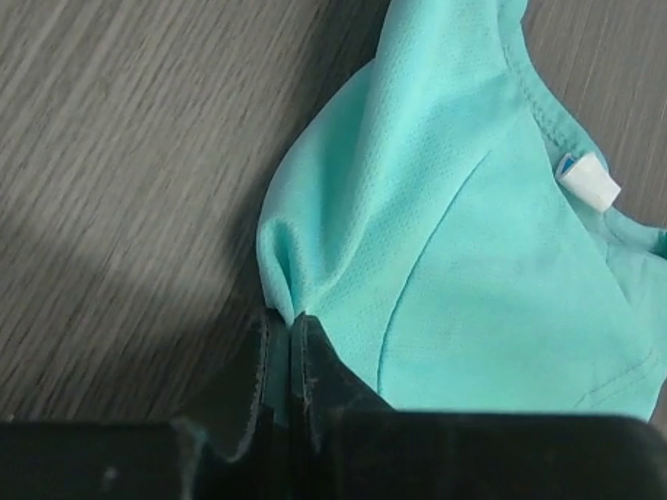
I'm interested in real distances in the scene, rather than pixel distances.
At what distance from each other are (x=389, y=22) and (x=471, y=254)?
0.075 metres

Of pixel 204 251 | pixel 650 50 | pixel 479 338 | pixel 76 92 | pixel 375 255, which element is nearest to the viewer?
pixel 76 92

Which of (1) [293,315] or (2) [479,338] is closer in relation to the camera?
(1) [293,315]

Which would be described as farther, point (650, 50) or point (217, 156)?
point (650, 50)

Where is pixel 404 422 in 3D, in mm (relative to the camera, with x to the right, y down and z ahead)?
(4, 10, 34)

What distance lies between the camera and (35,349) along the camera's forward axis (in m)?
0.116

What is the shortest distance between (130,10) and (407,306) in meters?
0.110

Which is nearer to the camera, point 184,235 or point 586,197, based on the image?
point 184,235

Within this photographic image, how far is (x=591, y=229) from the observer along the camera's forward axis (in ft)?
0.784

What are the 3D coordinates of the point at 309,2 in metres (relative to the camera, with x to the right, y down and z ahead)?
(-0.007, -0.069, 0.158)

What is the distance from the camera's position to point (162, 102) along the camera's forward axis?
132mm

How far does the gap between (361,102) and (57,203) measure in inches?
3.31

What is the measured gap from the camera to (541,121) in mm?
224

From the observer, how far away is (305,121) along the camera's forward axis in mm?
158

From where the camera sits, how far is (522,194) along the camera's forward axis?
0.638ft

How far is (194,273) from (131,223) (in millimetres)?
20

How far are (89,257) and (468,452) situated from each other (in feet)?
0.357

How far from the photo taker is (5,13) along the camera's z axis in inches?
4.34

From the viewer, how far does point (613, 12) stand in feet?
0.873

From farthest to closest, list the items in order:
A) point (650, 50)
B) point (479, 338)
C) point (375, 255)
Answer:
point (650, 50)
point (479, 338)
point (375, 255)

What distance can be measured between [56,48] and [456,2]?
106 mm

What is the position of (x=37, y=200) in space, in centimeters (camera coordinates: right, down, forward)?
(-6.2, -1.0, 11.5)

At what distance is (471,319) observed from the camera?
7.41 inches
